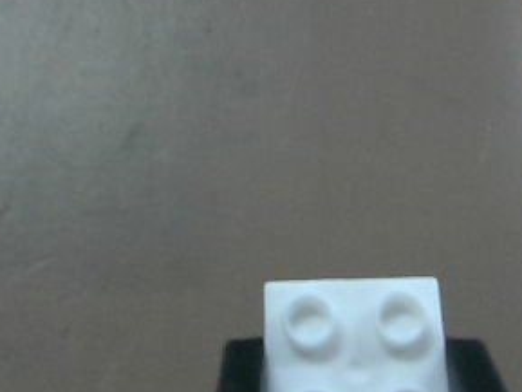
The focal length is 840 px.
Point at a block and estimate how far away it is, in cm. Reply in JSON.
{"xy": [354, 347], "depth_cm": 14.4}
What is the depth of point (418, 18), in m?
0.26
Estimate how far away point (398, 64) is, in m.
0.25
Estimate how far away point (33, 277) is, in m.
0.22
